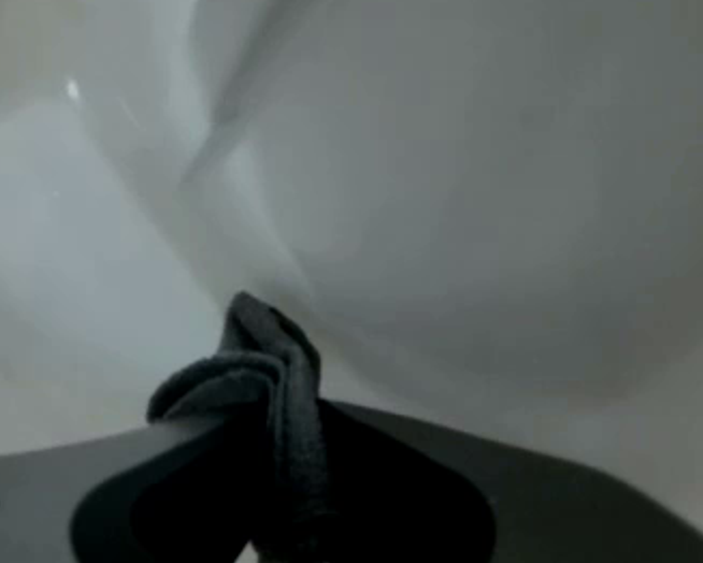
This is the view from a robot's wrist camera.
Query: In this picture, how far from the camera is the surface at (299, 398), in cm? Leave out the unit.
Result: 10.0
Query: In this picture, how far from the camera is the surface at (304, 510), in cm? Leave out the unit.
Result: 8.0
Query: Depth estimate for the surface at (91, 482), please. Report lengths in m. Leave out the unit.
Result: 0.046
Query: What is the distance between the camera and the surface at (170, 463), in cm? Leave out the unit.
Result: 6.1
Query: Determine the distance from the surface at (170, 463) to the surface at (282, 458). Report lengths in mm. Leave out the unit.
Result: 34
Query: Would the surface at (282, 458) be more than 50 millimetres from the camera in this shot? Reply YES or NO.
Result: YES
